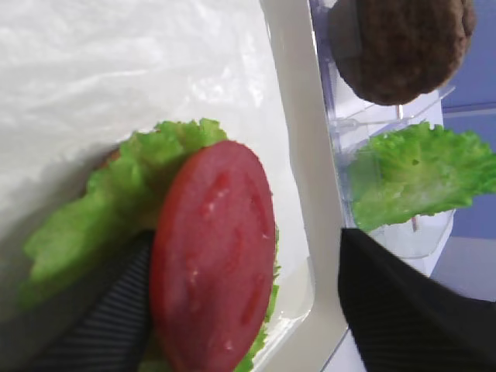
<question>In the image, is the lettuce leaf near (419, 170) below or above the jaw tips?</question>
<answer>above</answer>
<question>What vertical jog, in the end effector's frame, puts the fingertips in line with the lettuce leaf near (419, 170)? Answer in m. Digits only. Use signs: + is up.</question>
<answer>-0.03</answer>
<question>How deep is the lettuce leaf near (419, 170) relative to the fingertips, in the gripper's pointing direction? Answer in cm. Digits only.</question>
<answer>16</answer>
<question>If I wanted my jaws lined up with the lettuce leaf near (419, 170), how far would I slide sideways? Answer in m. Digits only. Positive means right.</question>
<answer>0.13</answer>
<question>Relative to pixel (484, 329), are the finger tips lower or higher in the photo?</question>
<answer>higher</answer>
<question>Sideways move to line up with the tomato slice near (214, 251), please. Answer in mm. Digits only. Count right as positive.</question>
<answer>-12</answer>
